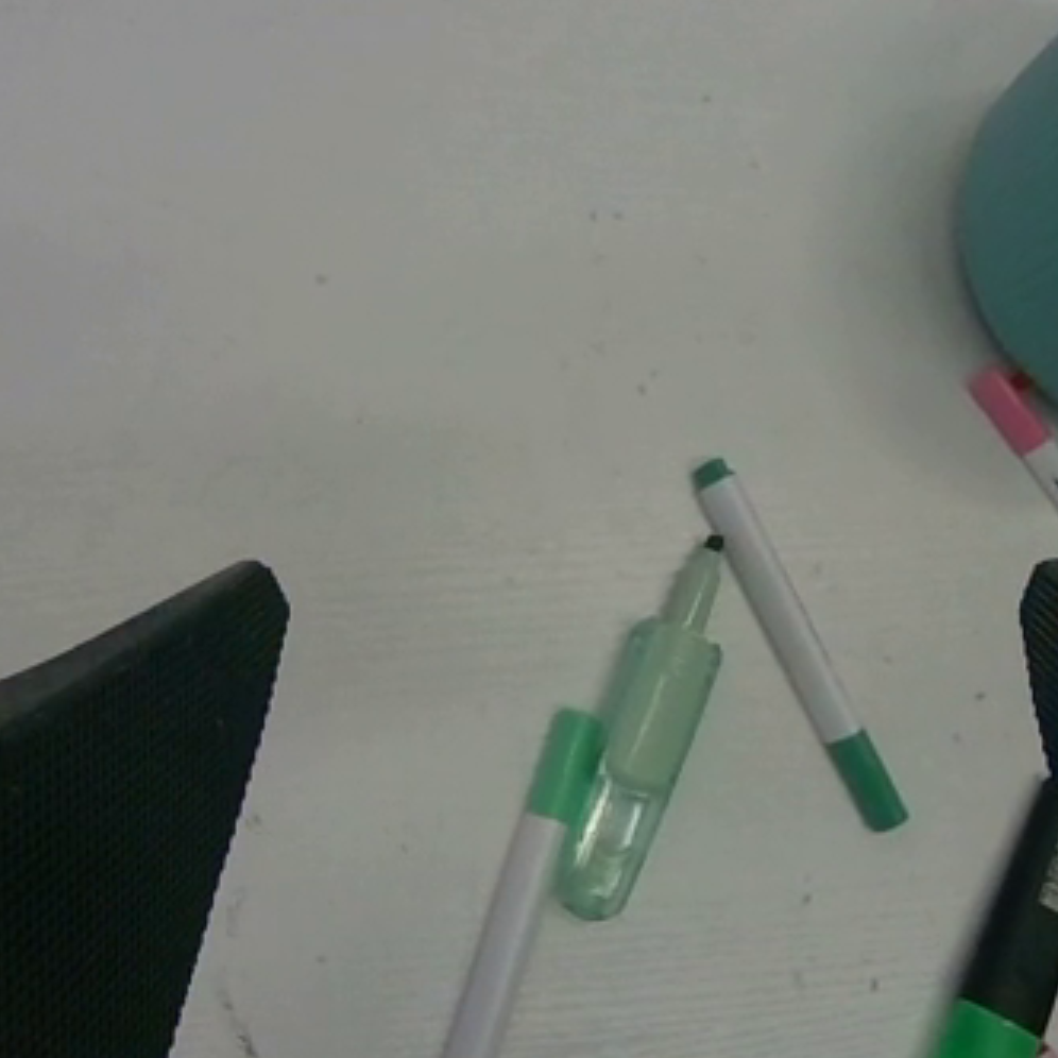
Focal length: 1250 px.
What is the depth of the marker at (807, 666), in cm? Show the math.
Actual size ≈ 12.2 cm
Opposite edges: (704, 466), (890, 825)
Size in the image = √((890 − 704)² + (825 − 466)²) = 404 px
Depth = focal length × actual size / size in the image = 1250 × 12.2 / 404 = 37.7 cm
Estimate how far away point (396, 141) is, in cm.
38.5
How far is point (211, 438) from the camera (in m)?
0.349
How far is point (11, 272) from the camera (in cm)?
34.4
